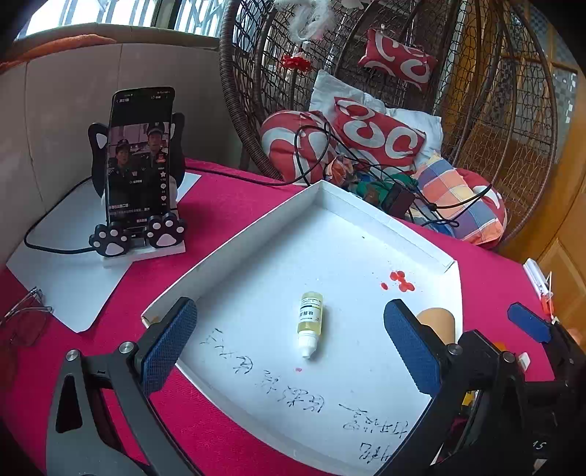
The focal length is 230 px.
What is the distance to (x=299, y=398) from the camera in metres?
0.14

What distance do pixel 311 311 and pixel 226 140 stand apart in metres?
0.77

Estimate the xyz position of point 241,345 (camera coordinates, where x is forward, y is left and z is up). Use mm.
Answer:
(165, 39, -85)

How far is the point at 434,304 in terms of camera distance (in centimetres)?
24.7

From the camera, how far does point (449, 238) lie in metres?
0.39

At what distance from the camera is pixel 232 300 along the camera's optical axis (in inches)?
7.61

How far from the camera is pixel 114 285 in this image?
0.534ft

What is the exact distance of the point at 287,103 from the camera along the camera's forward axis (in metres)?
0.62

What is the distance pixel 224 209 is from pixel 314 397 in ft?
0.78

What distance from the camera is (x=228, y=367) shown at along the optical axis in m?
0.15

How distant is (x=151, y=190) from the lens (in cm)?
18.7

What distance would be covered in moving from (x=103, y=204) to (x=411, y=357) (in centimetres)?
27.4

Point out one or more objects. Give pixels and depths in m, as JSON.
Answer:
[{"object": "white tray", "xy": [256, 227], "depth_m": 0.224}, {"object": "phone", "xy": [141, 154], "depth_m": 0.175}, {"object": "small yellow bottle", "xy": [310, 322], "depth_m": 0.175}]

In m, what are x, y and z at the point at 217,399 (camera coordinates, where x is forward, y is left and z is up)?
(0.113, 0.047, -0.103)

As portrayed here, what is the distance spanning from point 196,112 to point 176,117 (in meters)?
0.42

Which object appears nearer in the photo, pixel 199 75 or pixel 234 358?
pixel 234 358

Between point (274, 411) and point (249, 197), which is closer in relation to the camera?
point (274, 411)

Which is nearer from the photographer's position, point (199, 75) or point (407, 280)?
point (407, 280)
